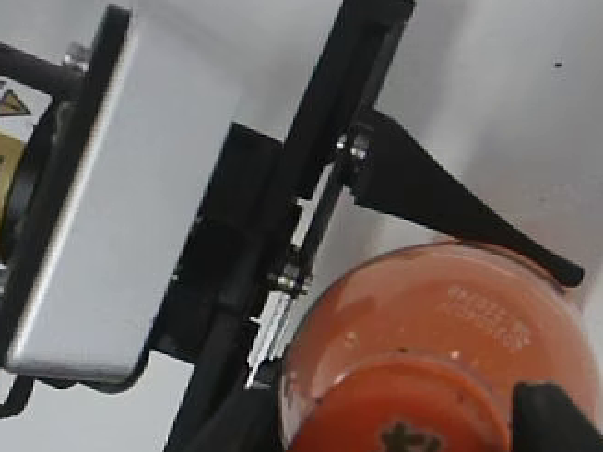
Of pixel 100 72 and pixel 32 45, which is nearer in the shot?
pixel 100 72

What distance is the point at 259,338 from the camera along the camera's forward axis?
10.09 inches

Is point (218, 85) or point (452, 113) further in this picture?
point (452, 113)

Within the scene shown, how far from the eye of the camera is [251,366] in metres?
0.257

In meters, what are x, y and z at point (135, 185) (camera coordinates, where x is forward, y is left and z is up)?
(0.170, 0.030, 0.007)

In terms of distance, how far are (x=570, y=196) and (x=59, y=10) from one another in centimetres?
21.9

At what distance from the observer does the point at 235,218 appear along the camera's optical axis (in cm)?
22.6

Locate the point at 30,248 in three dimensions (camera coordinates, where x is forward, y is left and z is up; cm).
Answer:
(17.4, 4.9, -0.4)

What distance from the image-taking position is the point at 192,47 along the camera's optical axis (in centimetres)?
17.0

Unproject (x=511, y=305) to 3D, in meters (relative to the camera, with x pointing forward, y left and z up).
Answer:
(0.152, -0.036, -0.014)

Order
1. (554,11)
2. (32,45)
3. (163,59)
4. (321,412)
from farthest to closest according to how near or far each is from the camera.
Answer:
(32,45) > (554,11) > (163,59) > (321,412)

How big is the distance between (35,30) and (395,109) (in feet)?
0.503

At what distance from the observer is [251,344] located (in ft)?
0.833

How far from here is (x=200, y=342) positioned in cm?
24.0

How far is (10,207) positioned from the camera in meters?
0.237

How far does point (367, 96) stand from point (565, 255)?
0.124 m

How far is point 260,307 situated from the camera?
0.237 meters

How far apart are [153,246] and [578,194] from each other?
20.5 centimetres

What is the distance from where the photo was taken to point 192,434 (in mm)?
254

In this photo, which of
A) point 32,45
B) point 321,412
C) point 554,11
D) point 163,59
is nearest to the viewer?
point 321,412

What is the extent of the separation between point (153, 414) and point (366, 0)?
0.209 m

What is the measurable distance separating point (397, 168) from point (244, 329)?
5.9cm

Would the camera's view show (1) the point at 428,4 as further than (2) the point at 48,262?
Yes
